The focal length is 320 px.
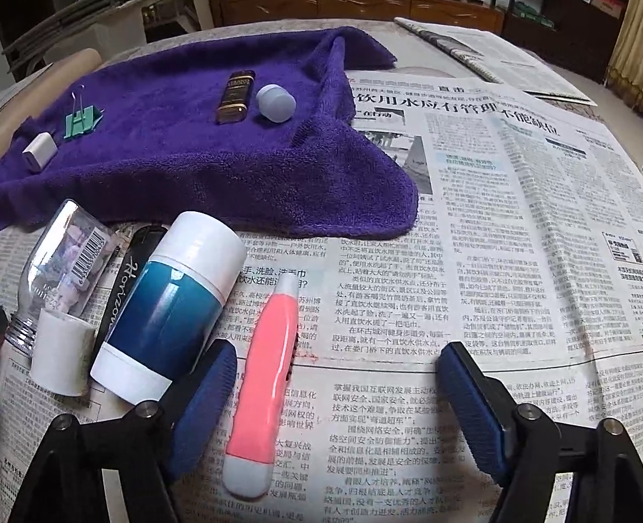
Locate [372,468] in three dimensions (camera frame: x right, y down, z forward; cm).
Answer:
(1.7, 7.3, 9.6)

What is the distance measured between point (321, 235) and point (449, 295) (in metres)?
0.066

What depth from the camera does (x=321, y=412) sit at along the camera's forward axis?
10.9cm

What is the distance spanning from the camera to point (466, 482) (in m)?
0.088

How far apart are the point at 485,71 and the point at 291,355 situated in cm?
33.9

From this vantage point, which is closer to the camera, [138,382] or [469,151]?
[138,382]

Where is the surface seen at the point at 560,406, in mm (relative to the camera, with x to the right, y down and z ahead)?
(101, 63, 98)

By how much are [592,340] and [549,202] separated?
92mm

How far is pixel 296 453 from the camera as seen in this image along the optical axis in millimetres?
100

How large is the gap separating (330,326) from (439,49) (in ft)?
1.255

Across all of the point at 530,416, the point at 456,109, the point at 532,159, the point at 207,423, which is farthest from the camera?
the point at 456,109

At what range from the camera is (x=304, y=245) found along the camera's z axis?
0.495 feet

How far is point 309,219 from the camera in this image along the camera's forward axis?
5.87 inches

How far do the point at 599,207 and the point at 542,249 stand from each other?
0.085 metres

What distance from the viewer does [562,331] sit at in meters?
0.118

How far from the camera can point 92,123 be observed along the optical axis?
0.230 meters

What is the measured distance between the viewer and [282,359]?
110mm

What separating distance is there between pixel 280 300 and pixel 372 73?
0.808 feet

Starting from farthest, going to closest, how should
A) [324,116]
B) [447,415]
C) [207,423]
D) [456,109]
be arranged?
[456,109] > [324,116] > [447,415] > [207,423]

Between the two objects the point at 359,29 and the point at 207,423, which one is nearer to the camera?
the point at 207,423

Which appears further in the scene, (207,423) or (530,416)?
(207,423)

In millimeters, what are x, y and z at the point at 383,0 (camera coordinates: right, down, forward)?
(342, -1543, 1402)

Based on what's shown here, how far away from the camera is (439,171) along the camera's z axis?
0.586 ft
